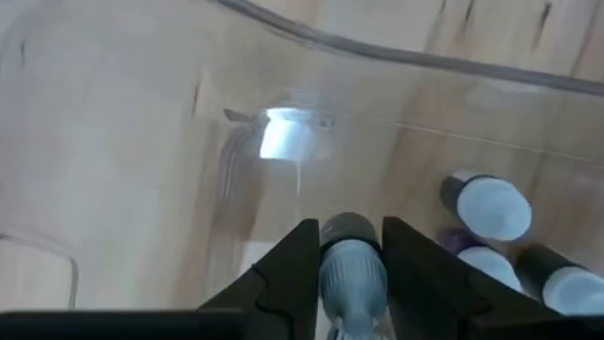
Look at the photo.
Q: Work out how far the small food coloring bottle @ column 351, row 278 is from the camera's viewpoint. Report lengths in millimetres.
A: 89 millimetres
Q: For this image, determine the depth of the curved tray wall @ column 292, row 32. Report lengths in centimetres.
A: 15.5 centimetres
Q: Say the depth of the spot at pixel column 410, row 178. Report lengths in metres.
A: 0.153 metres
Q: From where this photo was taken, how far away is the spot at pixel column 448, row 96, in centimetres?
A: 14.9 centimetres
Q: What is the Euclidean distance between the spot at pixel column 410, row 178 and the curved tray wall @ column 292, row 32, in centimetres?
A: 7.4 centimetres
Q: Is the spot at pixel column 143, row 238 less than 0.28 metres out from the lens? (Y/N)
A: Y
